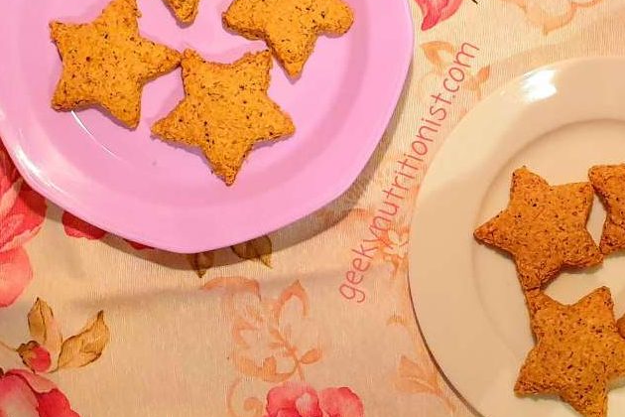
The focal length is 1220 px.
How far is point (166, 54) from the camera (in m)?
0.56
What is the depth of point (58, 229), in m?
0.58
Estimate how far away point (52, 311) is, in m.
0.58
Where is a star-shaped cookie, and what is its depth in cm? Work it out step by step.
Location: (225, 110)
Edge pixels: (182, 143), (271, 67)
Span in pixels = sqrt((271 - 182)**2 + (143 - 67)**2) = 117 px
Physical span ~ 5.3 cm
Distance = focal length * physical span / span in pixels = 1220 * 5.3 / 117 = 55.3 cm
